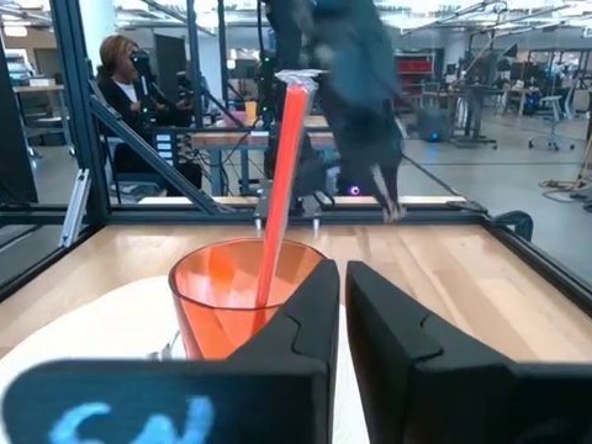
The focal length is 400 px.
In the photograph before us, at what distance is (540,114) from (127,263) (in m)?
5.119

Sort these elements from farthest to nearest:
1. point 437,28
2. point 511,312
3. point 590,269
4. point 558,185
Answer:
point 437,28 → point 558,185 → point 590,269 → point 511,312

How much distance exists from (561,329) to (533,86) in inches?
195.06

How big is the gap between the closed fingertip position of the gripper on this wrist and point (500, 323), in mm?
409

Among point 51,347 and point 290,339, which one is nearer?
point 290,339

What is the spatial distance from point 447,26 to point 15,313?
4.890 m

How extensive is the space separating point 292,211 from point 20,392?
0.724 meters

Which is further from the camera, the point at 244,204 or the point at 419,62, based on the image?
the point at 419,62

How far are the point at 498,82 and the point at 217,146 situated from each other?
386.0 cm

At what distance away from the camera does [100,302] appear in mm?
482

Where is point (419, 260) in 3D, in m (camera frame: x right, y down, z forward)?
(0.189, 0.059, 0.606)

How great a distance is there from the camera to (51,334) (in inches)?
16.84

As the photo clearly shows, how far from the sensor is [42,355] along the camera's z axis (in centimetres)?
39.5

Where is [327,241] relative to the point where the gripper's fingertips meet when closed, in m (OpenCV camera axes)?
(0.042, 0.014, 0.578)

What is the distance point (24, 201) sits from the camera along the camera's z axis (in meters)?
0.831

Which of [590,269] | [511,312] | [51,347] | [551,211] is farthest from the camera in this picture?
[551,211]

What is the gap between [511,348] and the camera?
402mm

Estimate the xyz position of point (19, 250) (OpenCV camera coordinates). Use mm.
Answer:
(-1844, 193, 2676)

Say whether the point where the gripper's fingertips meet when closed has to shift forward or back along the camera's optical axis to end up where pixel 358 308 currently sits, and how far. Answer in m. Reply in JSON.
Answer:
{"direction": "back", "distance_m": 0.018}

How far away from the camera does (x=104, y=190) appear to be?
76.6 cm

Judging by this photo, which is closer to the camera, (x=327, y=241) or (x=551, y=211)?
(x=327, y=241)

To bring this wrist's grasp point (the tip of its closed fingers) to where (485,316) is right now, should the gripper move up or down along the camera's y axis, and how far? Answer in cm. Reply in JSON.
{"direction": "down", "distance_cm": 9.1}

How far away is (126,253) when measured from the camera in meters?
0.645

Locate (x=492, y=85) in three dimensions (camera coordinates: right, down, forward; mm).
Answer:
(2240, -1551, 4492)

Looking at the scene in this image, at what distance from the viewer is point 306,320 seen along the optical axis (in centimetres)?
7.2

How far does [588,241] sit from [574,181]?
125.4 cm

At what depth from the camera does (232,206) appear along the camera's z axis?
2.672 feet
